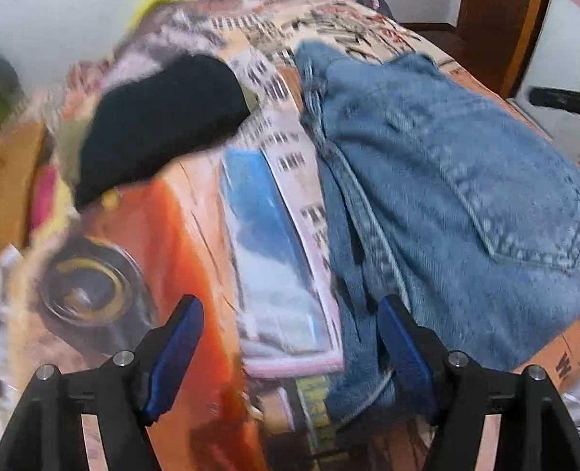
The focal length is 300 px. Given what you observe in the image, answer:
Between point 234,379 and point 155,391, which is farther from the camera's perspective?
point 234,379

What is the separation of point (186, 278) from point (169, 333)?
0.488ft

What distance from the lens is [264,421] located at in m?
0.140

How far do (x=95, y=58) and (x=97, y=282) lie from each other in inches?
60.73

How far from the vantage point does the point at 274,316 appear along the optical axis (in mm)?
172

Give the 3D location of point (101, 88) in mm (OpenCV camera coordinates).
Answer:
(-433, -331, 511)

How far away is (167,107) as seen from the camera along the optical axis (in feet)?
1.088

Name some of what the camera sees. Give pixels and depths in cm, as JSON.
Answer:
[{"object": "printed bedspread", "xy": [175, 250], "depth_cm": 24.7}, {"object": "folded black garment", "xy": [165, 120], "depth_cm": 32.2}]

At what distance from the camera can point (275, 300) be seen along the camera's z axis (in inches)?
7.00

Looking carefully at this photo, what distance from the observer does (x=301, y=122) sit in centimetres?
29.1

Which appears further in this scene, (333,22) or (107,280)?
(333,22)

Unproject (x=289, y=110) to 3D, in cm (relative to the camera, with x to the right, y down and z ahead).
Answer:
(0.0, -14.1, 31.3)

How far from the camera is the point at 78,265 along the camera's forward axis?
9.06 inches

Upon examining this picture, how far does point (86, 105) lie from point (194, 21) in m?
0.324

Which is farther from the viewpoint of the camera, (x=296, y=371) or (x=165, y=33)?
(x=165, y=33)

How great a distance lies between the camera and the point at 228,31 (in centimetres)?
53.8

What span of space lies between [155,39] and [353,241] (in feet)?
2.253

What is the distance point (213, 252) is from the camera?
0.229 m
